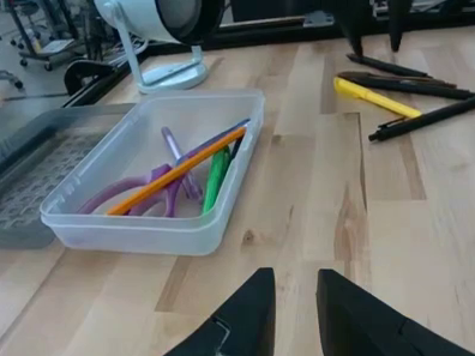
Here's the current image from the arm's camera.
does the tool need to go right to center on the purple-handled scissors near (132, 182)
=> no
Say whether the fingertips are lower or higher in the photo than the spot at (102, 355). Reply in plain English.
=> In the photo, the fingertips appear higher than the spot at (102, 355).
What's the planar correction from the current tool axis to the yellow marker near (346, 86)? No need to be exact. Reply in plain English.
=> Pointing the fingers straight at the yellow marker near (346, 86) calls for a shift of 9 cm right and 4 cm up.
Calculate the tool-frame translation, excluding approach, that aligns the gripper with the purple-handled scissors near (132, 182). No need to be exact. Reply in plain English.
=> To line the gripper up with the purple-handled scissors near (132, 182) in its own frame, it should move 12 cm left and 3 cm down.
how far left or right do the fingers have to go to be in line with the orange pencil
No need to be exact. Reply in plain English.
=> In the left-right direction, the orange pencil is displaced from the claw by 9 cm left.
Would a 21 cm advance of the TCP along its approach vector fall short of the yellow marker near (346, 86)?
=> yes
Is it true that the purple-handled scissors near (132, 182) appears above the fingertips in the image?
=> Yes.
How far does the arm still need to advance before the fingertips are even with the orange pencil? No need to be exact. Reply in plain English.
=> The gripper's remaining advance to be level with the orange pencil is 19 cm.
